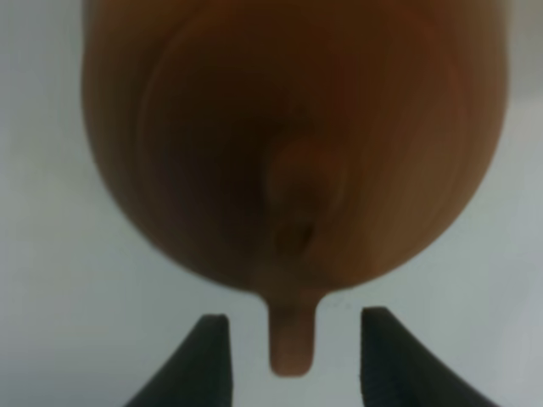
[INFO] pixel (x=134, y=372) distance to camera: 0.22 meters
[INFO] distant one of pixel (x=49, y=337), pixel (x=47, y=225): Pixel (x=49, y=337)
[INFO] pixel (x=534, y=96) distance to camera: 0.15 meters
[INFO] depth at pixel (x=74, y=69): 0.15 meters
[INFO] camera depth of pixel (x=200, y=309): 0.20 meters
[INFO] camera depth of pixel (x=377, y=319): 0.11 meters
